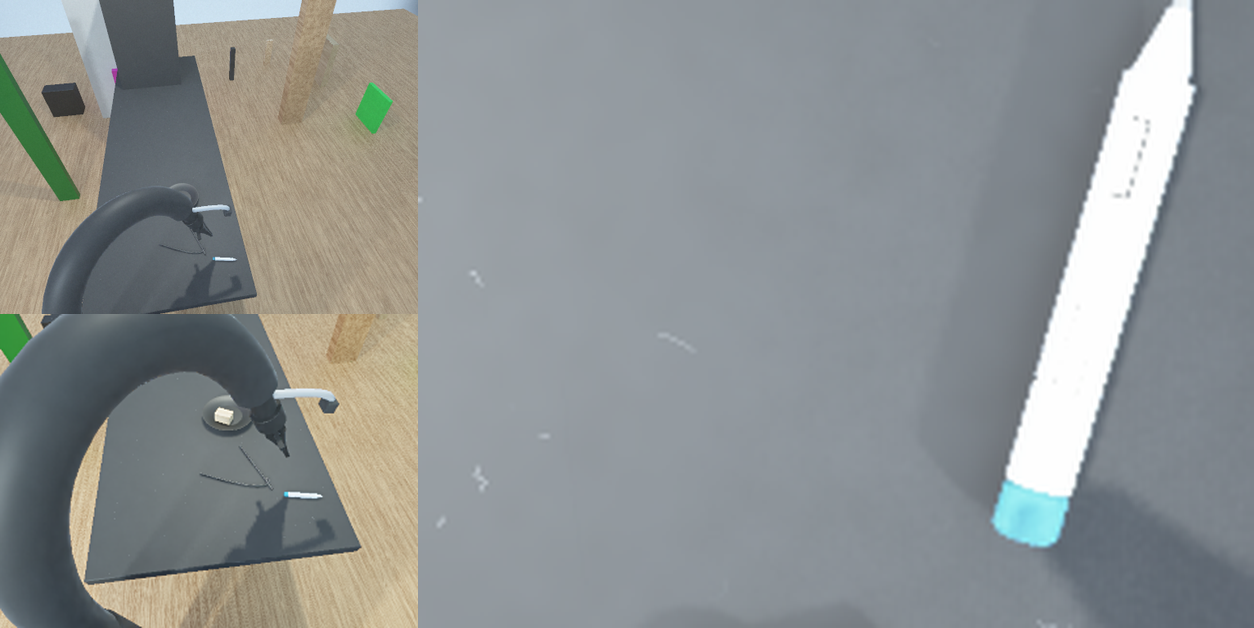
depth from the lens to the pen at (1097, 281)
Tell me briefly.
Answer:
The depth is 20.8 cm.
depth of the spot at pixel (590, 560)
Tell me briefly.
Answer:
The depth is 21.7 cm.
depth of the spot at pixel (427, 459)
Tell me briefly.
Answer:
The depth is 21.3 cm.
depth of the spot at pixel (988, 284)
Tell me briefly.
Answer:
The depth is 21.7 cm.
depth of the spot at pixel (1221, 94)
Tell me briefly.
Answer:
The depth is 21.7 cm.
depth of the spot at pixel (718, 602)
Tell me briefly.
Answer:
The depth is 21.9 cm.
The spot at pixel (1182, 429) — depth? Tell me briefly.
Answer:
22.2 cm or so.
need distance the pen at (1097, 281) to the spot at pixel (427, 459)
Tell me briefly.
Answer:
approx 11.0 cm
